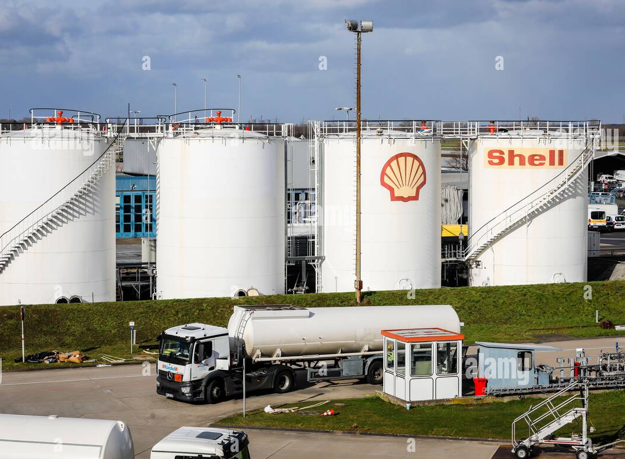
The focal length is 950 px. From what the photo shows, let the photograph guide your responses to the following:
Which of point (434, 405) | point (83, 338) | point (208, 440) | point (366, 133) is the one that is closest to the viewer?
point (208, 440)

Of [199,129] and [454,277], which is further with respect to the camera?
[454,277]

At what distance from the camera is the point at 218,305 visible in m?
43.5

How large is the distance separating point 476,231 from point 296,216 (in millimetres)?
14509

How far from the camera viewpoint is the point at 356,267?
4620 cm

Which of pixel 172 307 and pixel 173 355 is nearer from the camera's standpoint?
pixel 173 355

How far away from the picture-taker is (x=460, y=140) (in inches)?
2021

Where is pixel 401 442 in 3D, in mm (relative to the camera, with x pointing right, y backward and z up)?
(2382, -25436, -5731)

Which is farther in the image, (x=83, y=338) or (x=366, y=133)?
(x=366, y=133)

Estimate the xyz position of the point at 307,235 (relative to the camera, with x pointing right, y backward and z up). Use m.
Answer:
(-0.27, -52.29, -0.36)

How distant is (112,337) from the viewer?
135 feet

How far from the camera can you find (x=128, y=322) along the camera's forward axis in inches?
1661

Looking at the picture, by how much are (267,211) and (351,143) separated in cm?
571

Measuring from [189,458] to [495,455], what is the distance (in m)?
8.85

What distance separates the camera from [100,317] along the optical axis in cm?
4206

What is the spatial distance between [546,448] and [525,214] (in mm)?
26241

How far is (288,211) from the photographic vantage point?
65.0 meters

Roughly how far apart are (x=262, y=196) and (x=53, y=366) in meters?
13.6

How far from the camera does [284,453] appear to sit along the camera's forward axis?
2447 centimetres

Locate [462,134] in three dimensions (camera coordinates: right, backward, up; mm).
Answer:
(7987, -50429, 5032)

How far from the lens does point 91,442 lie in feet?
56.4

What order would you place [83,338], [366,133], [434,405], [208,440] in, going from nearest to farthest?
[208,440] → [434,405] → [83,338] → [366,133]

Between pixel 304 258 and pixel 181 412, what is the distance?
20254mm
